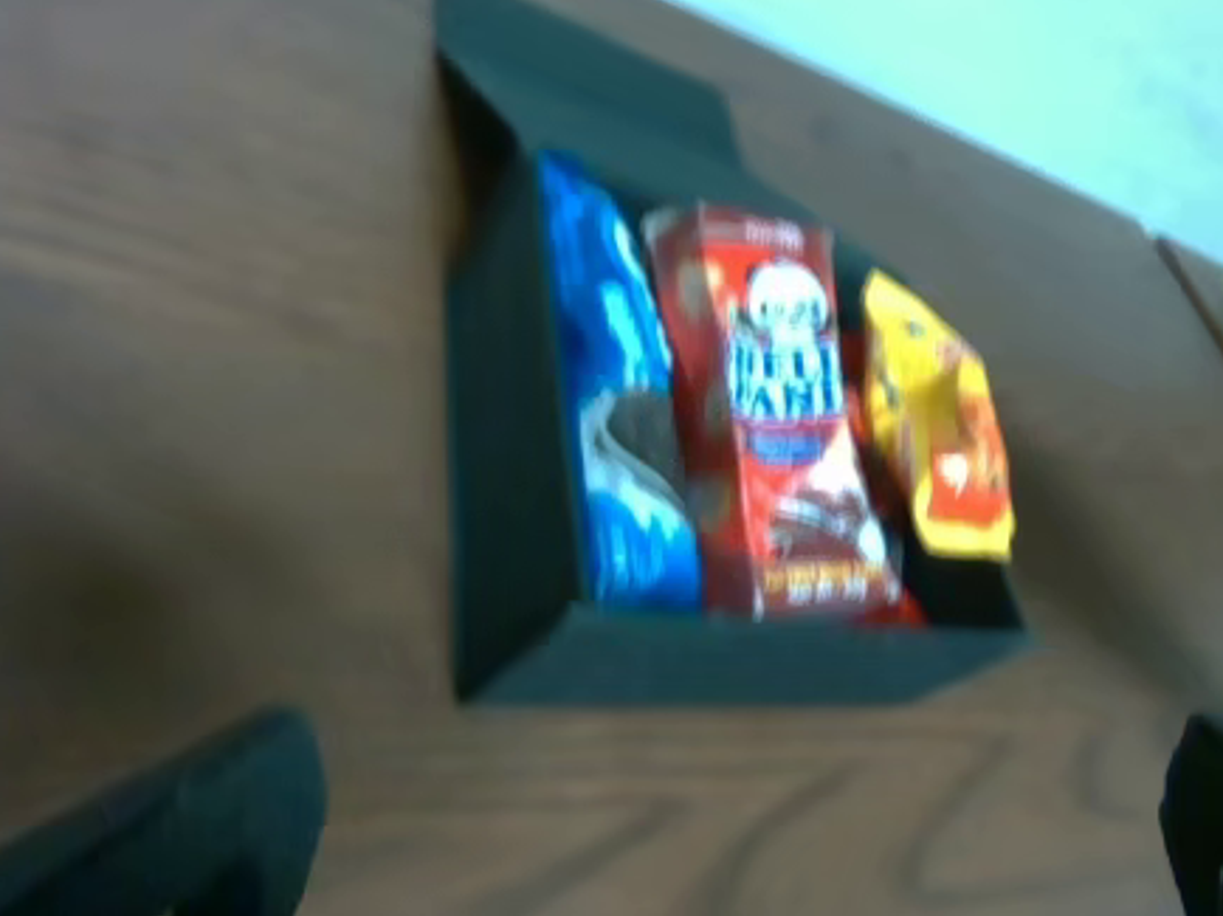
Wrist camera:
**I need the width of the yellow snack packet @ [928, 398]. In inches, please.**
2.0 inches.

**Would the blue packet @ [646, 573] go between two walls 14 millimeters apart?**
No.

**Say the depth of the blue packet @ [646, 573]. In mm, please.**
258 millimeters.

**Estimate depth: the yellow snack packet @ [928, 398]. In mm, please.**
366 millimeters.

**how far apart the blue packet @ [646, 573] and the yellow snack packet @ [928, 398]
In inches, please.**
6.2 inches.

